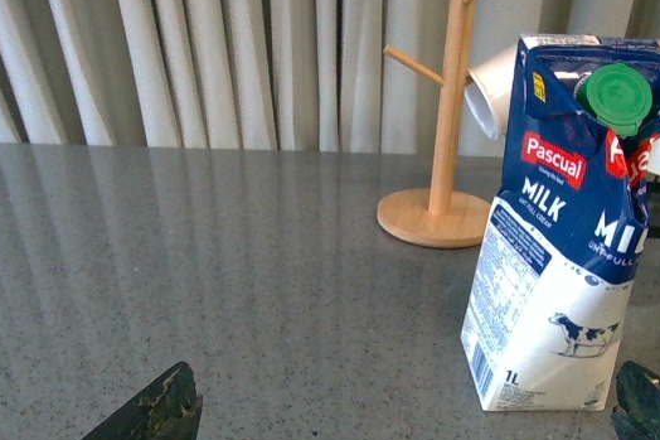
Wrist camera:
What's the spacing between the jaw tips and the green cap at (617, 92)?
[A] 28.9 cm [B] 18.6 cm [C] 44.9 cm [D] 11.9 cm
[B]
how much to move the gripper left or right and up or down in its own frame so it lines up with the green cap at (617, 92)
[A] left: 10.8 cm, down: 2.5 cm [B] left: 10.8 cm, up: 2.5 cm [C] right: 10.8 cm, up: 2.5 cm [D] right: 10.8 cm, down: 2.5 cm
[C]
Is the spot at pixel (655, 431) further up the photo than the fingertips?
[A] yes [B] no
[B]
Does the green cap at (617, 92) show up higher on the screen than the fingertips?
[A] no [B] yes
[B]
